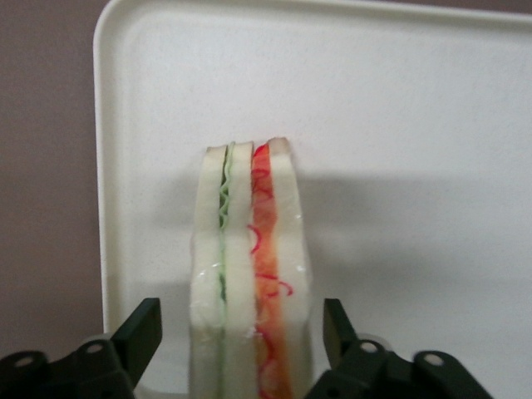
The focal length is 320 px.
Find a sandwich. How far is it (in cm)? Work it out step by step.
Position in the image: (249, 266)
Edge pixels: (192, 268), (310, 268)
Apparent span = 310 - 192 = 118 px
Real span ≈ 4.9 cm
Distance = focal length × real span / apparent span = 320 × 4.9 / 118 = 13.3 cm
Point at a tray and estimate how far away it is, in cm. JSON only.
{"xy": [399, 125], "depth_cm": 18.7}
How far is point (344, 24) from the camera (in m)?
0.175
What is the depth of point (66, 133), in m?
0.187
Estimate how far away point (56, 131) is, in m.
0.186
